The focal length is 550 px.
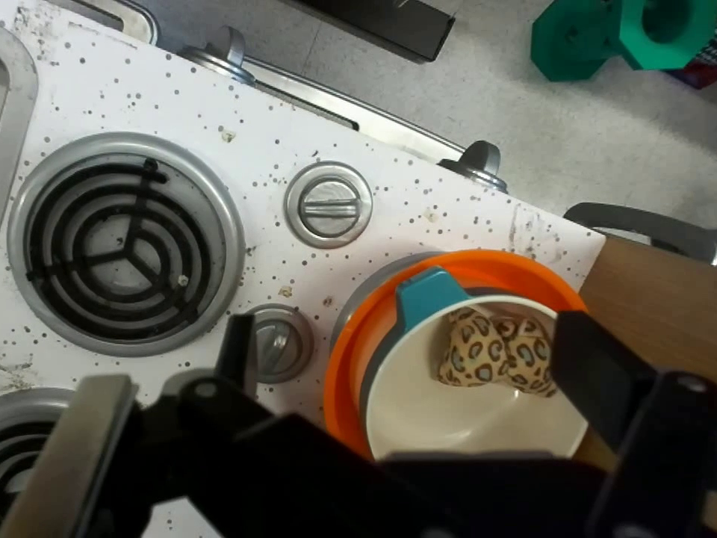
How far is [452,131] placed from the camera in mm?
985

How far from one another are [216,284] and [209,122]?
99 mm

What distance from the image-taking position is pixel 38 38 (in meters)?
0.302

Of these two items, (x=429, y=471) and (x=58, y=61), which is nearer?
(x=429, y=471)

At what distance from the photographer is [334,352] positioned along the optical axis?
30.1cm

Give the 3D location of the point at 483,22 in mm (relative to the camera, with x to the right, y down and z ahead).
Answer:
(211, -421, 957)

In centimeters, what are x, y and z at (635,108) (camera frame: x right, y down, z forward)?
(49.4, -28.8, 103.0)

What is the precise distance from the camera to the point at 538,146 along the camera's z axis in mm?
1016

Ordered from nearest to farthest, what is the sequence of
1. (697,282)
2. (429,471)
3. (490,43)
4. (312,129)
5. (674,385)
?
(429,471)
(674,385)
(697,282)
(312,129)
(490,43)

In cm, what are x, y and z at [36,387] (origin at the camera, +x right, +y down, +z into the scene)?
(-21.2, 7.8, 34.4)

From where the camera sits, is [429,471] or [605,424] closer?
[429,471]

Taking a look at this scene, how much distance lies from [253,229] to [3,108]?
16.1 cm

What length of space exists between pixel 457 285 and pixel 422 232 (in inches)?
3.40

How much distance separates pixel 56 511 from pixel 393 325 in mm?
223

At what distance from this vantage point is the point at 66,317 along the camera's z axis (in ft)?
1.074

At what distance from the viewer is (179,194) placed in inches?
12.87

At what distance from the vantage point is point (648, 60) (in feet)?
2.561

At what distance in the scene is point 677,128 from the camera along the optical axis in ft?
3.435

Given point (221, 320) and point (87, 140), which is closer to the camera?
point (87, 140)

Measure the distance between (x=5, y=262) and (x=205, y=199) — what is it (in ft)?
0.439

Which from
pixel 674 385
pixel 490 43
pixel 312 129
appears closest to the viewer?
pixel 674 385

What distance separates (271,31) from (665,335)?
31.06 inches

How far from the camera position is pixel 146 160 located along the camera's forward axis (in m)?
0.319
